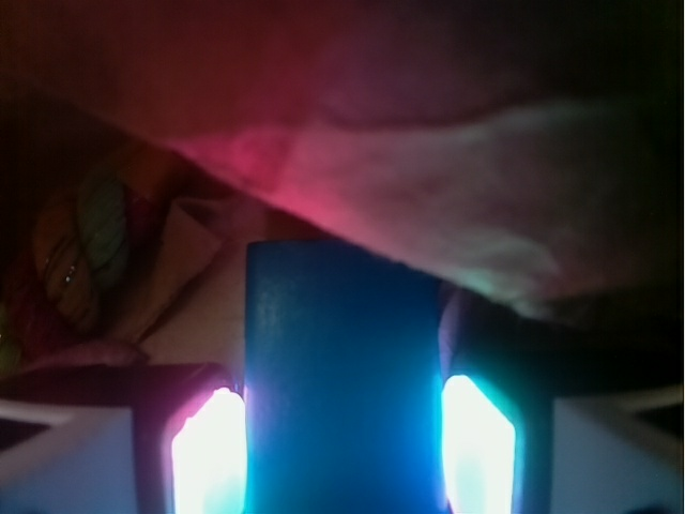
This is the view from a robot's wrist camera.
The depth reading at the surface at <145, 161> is 0.064m.
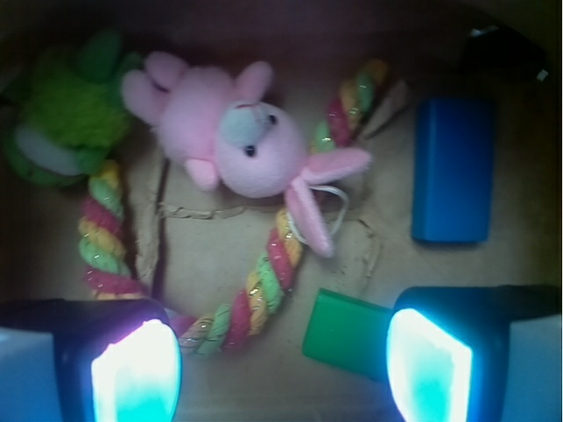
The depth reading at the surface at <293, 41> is 0.145m.
